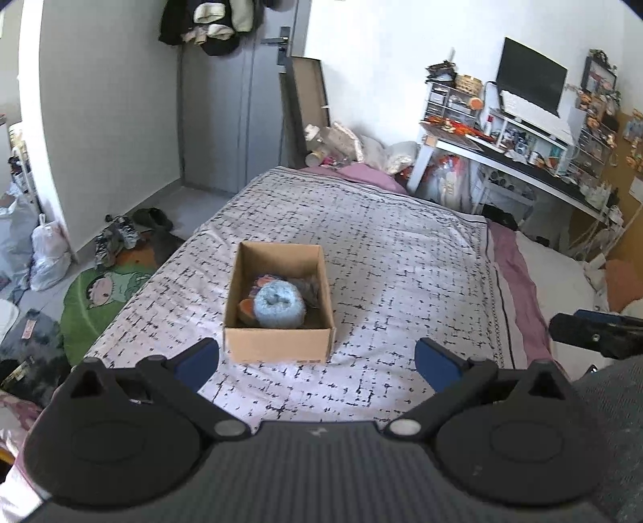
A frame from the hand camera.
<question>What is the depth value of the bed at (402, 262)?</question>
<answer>It's roughly 677 millimetres from the lens.</answer>
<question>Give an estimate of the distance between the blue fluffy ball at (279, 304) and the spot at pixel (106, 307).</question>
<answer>Straight line: 984 millimetres.</answer>
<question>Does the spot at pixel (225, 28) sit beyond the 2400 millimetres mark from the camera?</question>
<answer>No.</answer>
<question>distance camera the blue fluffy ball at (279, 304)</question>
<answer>The camera is 452 millimetres from the blue fluffy ball at (279, 304).</answer>
